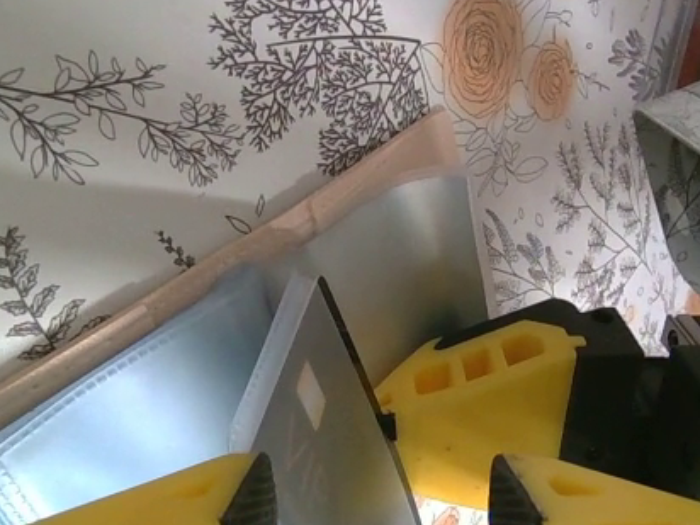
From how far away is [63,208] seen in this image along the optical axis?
120 mm

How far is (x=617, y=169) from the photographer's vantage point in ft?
0.89

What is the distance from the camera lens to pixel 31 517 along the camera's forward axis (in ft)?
0.41

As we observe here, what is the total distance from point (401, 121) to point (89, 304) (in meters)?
0.09

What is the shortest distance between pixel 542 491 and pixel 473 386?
0.09m

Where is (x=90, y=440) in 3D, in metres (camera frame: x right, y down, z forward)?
(-0.050, 0.035, 0.131)

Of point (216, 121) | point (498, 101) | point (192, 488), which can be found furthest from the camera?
point (498, 101)

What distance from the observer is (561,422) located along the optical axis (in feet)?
0.54

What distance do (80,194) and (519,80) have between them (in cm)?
14.4

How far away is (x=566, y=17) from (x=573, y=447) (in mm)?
143

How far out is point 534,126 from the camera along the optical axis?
0.22m

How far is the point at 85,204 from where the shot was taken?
123mm

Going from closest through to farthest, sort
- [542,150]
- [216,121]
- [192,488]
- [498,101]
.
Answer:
[192,488], [216,121], [498,101], [542,150]

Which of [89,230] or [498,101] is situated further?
[498,101]

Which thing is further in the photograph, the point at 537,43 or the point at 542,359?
the point at 537,43

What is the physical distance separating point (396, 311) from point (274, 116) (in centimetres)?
6.9

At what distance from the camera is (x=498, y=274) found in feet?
0.74

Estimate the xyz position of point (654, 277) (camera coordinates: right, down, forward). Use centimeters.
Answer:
(15.2, 0.8, 32.4)

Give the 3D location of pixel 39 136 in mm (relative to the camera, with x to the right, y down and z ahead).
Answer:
(-53, -22, 115)

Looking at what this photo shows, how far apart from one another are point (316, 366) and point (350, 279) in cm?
4.6

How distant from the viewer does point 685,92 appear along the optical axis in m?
0.12

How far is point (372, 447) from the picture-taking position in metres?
0.15

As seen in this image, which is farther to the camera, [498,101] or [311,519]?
[498,101]
